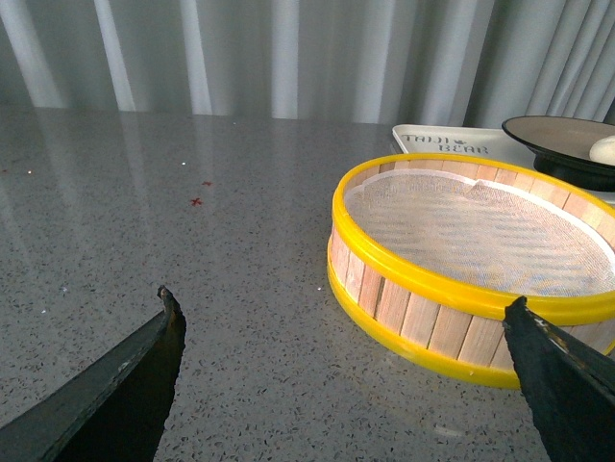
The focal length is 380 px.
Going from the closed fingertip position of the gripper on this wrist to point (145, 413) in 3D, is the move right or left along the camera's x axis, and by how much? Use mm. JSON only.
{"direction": "left", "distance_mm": 42}

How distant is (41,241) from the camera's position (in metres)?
0.34

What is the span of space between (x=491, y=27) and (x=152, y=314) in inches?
26.80

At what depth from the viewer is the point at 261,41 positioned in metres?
0.65

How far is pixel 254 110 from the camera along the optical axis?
72.0 centimetres

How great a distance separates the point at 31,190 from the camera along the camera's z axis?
423 millimetres

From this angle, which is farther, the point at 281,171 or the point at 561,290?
the point at 281,171

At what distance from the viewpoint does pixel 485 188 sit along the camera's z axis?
374 millimetres

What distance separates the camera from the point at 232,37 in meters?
0.64

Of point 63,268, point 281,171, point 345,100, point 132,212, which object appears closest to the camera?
point 63,268

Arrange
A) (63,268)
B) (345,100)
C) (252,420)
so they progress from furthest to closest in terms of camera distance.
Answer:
1. (345,100)
2. (63,268)
3. (252,420)

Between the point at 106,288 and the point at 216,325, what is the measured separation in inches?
3.81

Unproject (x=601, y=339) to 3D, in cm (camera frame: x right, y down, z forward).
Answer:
(16.9, 5.9, 21.8)

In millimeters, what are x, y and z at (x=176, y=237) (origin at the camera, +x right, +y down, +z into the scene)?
(-121, 0, 353)

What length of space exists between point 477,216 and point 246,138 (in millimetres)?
397

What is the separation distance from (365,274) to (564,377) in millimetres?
165

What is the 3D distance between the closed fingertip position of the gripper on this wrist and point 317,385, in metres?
0.14

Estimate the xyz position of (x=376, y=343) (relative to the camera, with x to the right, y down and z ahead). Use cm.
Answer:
(4.6, 7.0, 25.4)

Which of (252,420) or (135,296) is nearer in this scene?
(252,420)

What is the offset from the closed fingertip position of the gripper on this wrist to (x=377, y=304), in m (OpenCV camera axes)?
(0.035, 0.022, 0.142)

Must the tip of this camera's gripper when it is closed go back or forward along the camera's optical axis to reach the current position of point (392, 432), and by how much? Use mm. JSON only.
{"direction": "forward", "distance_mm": 99}

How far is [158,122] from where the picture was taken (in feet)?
2.22

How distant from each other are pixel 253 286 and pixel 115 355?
222 mm

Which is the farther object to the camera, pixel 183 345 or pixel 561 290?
pixel 561 290

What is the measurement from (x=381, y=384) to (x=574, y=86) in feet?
2.30

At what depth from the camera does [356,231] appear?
248 mm

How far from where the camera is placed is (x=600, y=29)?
61.0 cm
